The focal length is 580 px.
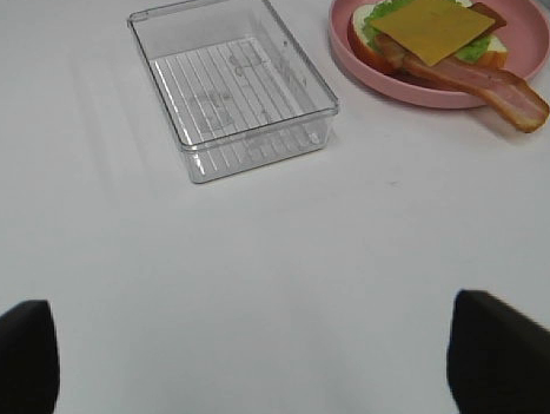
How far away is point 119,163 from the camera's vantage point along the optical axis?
0.480 m

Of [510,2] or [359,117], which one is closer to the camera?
[359,117]

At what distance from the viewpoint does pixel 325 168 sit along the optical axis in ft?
1.589

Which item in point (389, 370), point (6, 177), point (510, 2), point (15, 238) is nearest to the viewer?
point (389, 370)

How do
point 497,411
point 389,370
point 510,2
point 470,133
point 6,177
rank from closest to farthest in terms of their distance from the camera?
1. point 497,411
2. point 389,370
3. point 6,177
4. point 470,133
5. point 510,2

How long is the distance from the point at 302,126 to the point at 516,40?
263mm

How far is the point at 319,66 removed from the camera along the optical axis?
1.860ft

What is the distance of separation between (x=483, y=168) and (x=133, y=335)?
0.307m

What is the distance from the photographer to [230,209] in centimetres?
45.4

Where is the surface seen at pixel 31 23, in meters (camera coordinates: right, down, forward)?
(-0.257, -0.194, 0.600)

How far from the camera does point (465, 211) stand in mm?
458

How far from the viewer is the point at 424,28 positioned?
539 mm

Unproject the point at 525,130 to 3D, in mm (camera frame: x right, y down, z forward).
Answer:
(206, -63, 489)

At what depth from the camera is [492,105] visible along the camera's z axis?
1.630ft

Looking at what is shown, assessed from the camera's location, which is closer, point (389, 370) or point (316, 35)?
point (389, 370)

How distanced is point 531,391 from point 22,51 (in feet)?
1.929

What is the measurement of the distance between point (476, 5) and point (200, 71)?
27.4 cm

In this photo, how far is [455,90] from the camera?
1.689 ft

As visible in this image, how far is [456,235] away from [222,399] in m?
0.211

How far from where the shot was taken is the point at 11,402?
0.099 meters

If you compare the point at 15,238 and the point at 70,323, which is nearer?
the point at 70,323

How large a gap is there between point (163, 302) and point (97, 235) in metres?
0.080

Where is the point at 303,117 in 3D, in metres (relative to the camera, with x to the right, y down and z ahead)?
(0.022, -0.070, 0.455)
